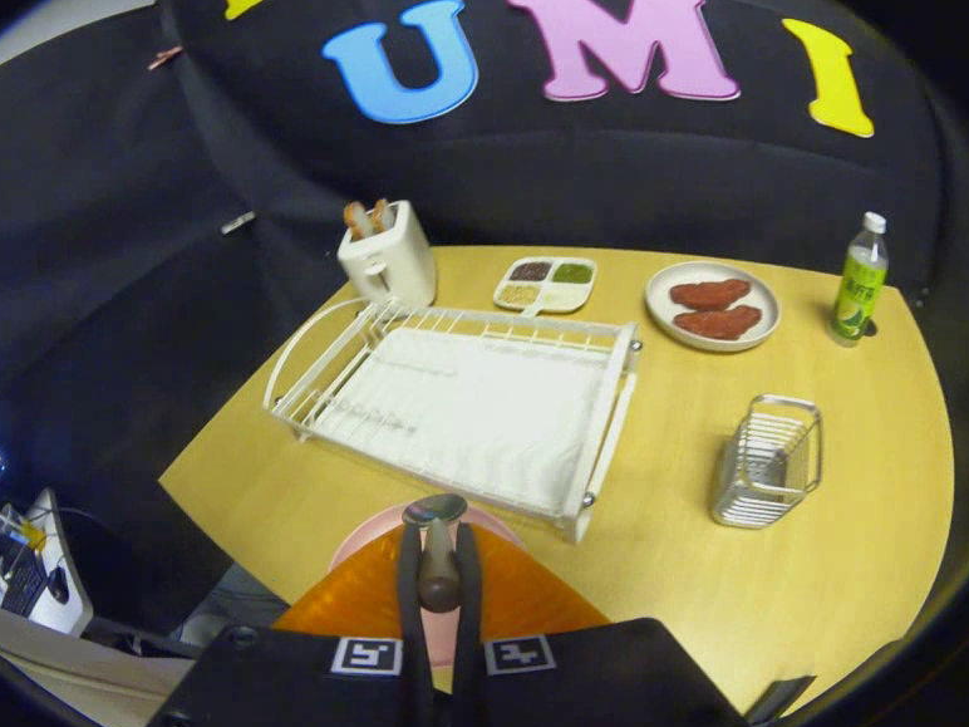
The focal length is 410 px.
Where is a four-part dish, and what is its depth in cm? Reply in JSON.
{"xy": [545, 284], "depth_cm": 64.9}
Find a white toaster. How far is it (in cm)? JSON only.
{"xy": [387, 251], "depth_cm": 60.6}
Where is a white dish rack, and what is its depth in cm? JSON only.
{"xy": [458, 401], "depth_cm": 50.7}
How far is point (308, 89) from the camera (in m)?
0.697
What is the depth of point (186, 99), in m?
0.707
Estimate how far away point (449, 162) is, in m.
0.761
